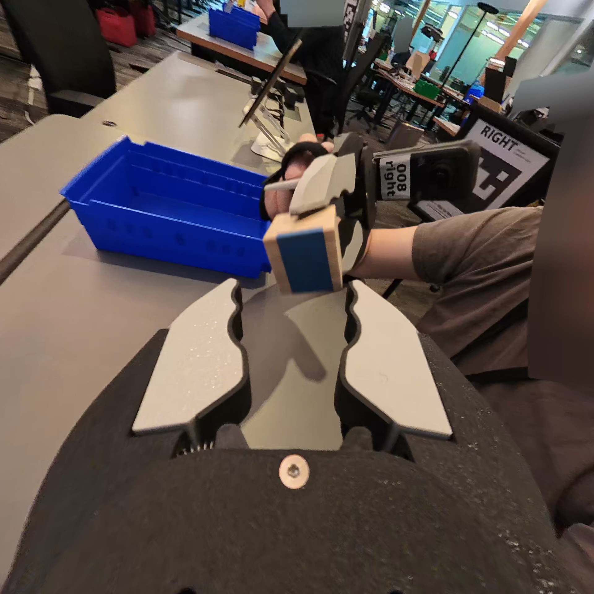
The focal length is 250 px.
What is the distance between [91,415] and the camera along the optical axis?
62 millimetres

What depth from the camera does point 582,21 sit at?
13.410ft

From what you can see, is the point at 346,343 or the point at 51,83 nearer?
the point at 346,343

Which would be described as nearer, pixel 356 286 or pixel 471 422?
pixel 471 422

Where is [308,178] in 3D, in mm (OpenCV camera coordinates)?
(7, -72, 150)

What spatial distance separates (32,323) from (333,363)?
40.7cm

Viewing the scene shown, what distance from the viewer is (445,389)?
0.071 meters

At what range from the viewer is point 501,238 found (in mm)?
336

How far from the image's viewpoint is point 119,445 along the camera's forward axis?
0.185 feet

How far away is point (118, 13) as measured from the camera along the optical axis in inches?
125.85

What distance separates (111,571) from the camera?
3.8 centimetres

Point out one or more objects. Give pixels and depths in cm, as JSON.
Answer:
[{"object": "empty blue bin", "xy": [166, 224], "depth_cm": 36.0}, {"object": "cube", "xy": [305, 254], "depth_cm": 13.6}, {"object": "bench", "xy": [96, 320], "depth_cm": 33.4}]

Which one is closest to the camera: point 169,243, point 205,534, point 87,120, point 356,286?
point 205,534

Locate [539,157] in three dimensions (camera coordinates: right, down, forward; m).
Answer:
(0.573, -0.329, 0.590)

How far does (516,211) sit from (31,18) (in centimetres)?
151.1

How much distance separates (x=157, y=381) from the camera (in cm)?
7.1

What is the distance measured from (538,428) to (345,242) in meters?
0.302
